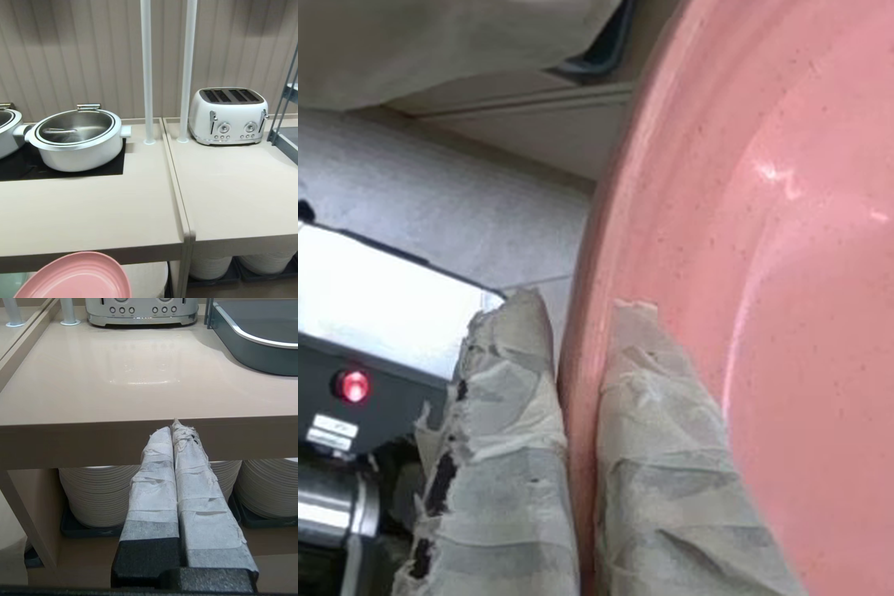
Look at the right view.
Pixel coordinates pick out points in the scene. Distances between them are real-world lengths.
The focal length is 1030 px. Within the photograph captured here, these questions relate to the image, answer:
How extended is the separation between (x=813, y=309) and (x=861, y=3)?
0.047m

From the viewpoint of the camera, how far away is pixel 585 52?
0.730 meters

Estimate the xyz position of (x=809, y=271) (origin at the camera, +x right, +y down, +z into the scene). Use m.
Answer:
(0.033, -0.004, 0.169)

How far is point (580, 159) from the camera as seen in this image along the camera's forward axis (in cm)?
105.9

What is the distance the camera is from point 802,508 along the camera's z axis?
16.8 centimetres

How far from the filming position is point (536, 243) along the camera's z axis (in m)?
1.233

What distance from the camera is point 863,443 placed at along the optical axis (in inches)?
6.81

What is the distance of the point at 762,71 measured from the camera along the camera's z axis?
0.160 m

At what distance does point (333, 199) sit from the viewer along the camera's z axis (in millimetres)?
1101

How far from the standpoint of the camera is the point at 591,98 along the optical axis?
0.778 metres

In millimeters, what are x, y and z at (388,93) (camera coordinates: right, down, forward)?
(-161, -156, 797)

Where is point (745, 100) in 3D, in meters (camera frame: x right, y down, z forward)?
(0.021, -0.029, 0.159)

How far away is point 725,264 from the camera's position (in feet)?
0.526
